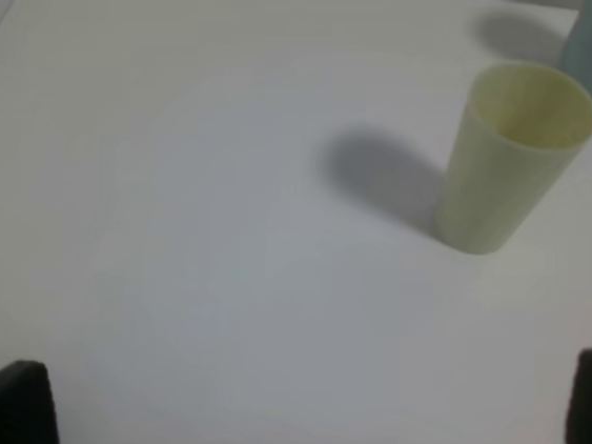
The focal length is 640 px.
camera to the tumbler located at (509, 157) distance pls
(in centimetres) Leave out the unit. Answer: 30.8
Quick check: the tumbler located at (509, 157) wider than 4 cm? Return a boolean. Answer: True
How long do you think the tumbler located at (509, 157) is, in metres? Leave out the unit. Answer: 0.116
